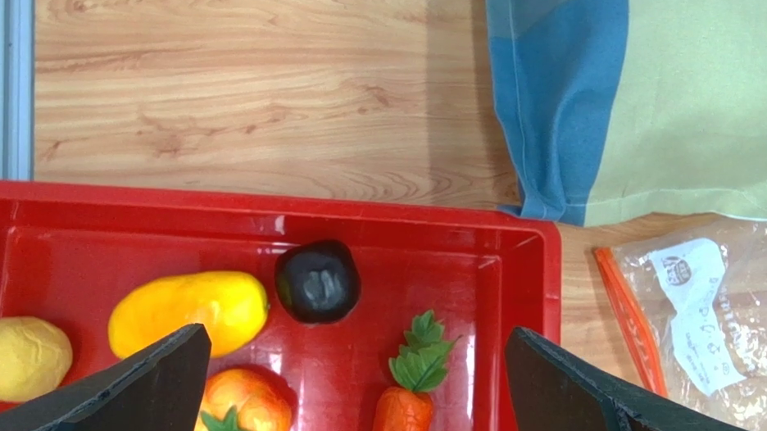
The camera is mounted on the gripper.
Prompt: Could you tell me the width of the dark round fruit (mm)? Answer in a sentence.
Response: Edge to edge, the dark round fruit spans 60 mm.

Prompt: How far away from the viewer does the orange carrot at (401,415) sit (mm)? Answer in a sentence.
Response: The range from the camera to the orange carrot at (401,415) is 390 mm.

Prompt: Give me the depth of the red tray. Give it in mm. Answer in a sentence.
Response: The red tray is at a depth of 424 mm.

